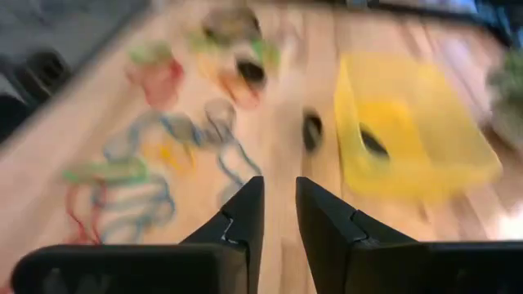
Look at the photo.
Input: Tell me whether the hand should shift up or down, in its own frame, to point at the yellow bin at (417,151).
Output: down
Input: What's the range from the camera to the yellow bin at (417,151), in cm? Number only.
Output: 32
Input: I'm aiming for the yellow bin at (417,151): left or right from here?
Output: right
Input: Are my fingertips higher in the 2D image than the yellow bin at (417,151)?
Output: no
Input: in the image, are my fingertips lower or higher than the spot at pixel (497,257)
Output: higher
